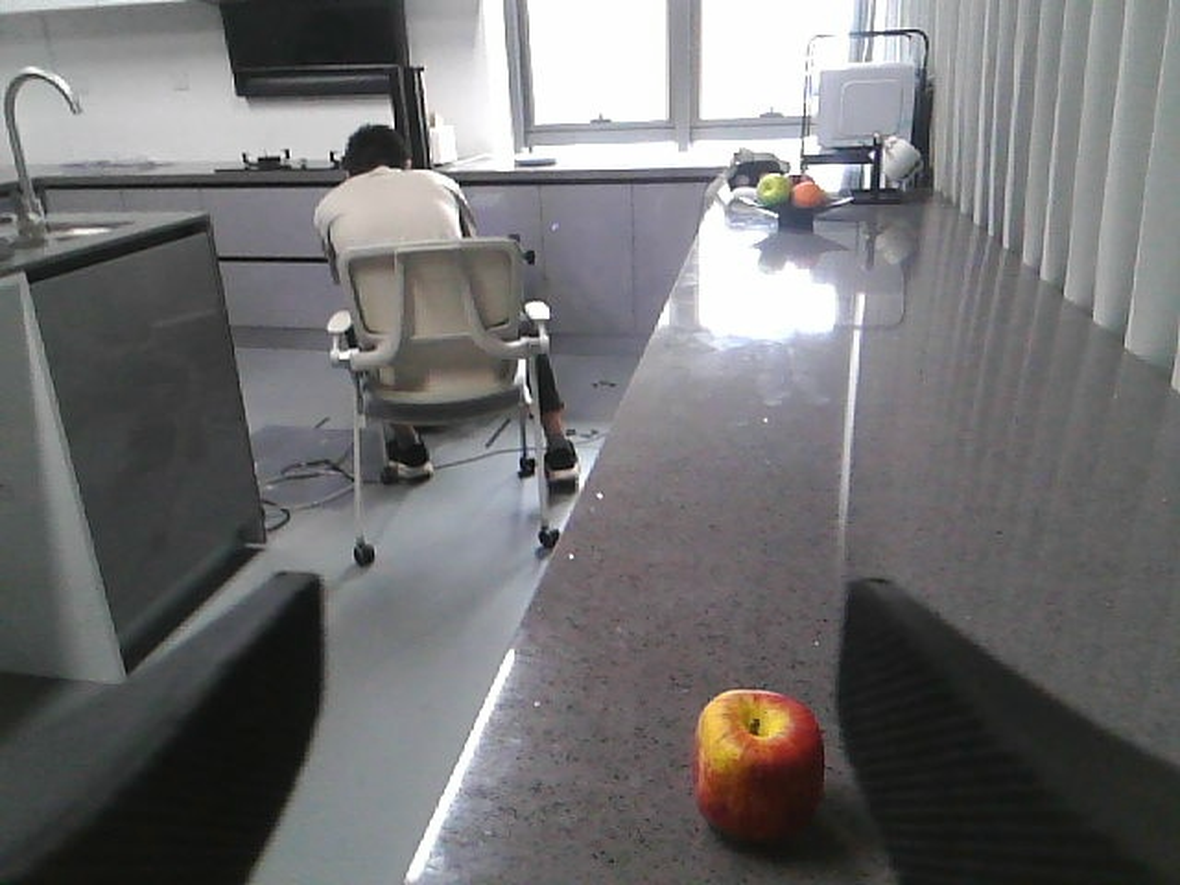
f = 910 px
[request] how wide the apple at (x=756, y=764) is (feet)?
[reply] 0.2 ft
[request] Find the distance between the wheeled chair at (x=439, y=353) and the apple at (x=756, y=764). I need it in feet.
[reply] 6.4 ft
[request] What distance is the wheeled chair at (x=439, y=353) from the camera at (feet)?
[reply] 7.6 ft
